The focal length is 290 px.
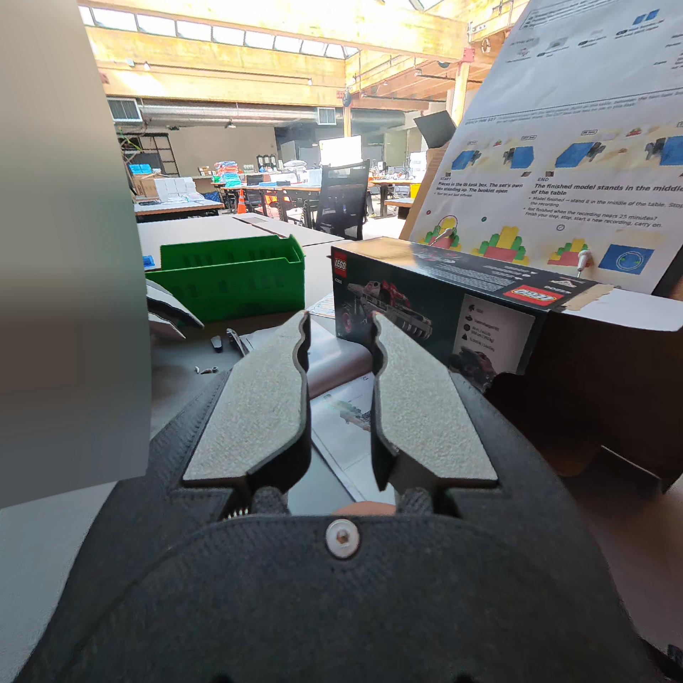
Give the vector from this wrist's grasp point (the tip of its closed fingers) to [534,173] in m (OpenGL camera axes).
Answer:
(0.223, 0.180, -0.177)

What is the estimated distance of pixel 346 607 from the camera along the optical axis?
4.2 cm

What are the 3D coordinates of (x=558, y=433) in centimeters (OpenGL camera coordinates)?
(20.0, -8.5, -26.4)

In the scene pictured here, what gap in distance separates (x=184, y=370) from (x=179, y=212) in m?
3.180

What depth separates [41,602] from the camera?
180mm

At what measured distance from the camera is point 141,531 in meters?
0.054

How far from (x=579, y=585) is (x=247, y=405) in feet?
0.255

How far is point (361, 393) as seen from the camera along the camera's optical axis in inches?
12.85

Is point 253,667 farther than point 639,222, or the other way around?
point 639,222

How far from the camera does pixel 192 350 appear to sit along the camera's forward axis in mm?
434

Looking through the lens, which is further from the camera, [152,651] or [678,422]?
[678,422]

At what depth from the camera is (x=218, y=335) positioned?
1.492ft

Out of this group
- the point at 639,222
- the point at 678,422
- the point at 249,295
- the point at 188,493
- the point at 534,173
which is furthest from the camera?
the point at 249,295

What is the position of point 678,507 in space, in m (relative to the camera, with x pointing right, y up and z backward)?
(0.252, -0.124, -0.214)

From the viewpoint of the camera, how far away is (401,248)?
0.349 metres

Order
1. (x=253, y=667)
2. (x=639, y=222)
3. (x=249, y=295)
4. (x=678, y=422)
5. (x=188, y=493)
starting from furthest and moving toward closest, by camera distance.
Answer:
(x=249, y=295)
(x=639, y=222)
(x=678, y=422)
(x=188, y=493)
(x=253, y=667)

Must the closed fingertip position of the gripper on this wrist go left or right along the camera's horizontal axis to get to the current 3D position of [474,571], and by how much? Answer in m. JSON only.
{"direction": "right", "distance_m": 0.022}

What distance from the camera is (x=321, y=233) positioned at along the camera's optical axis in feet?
3.881

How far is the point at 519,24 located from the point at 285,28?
228.74 inches

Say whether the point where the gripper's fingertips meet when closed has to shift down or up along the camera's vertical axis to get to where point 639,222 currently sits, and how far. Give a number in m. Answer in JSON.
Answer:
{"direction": "up", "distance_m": 0.095}

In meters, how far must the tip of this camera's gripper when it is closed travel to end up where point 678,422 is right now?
0.263

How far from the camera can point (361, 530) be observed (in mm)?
51

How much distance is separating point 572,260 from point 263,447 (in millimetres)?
360

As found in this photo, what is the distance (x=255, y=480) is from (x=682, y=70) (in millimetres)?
472

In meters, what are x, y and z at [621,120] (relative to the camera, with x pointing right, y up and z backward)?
(0.276, 0.218, -0.282)

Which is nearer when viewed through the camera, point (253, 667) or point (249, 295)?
point (253, 667)

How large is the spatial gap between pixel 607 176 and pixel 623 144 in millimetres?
31
